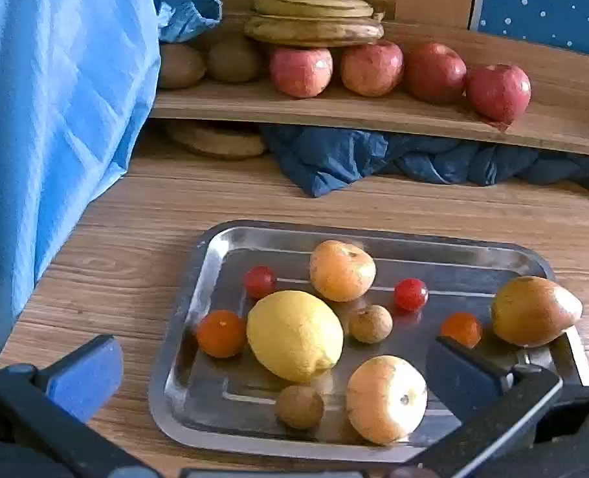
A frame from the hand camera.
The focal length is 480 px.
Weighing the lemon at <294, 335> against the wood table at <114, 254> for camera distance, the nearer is the lemon.
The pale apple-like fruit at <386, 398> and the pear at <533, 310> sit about 5 inches from each other.
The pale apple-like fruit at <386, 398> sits 10 inches from the camera.
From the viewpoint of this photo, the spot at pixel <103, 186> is 17 inches away.
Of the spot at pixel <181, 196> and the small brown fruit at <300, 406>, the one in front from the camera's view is the small brown fruit at <300, 406>.
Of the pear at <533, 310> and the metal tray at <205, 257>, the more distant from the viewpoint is the metal tray.
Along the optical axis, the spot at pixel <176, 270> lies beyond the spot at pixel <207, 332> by 3 inches.
